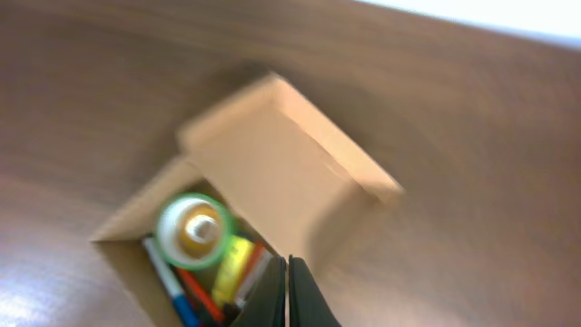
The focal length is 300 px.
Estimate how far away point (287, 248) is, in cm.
38.5
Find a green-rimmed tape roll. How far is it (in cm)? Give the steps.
Location: (194, 231)
Opposite edges: (182, 267), (206, 195)
Span in the image = sqrt((206 - 182)^2 + (267 - 195)^2) = 76 px
Physical span: about 8.7 cm
Distance from the camera = focal length * physical span / span in the image = 300 * 8.7 / 76 = 34.3 cm
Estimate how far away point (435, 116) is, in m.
0.41
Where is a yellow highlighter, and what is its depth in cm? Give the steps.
Location: (231, 271)
Opposite edges: (217, 306), (243, 238)
Span in the image = sqrt((243 - 217)^2 + (306 - 238)^2) = 73 px
Physical span: about 8.5 cm
Distance from the camera = focal length * physical span / span in the image = 300 * 8.5 / 73 = 34.9 cm
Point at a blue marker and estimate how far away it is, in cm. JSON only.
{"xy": [168, 278], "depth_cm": 35.6}
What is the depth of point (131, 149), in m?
0.43
